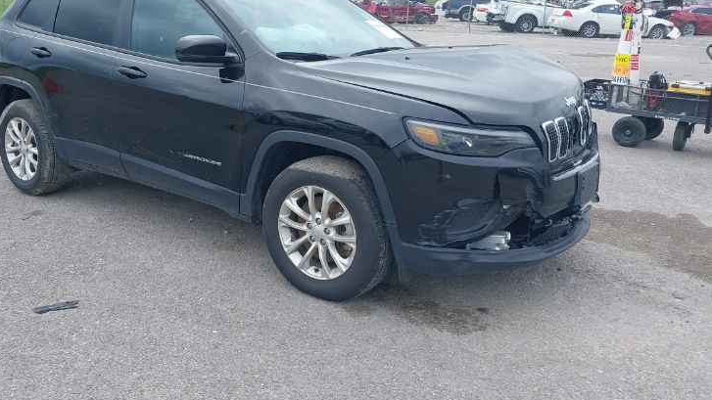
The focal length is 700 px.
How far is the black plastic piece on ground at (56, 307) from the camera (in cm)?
377.9
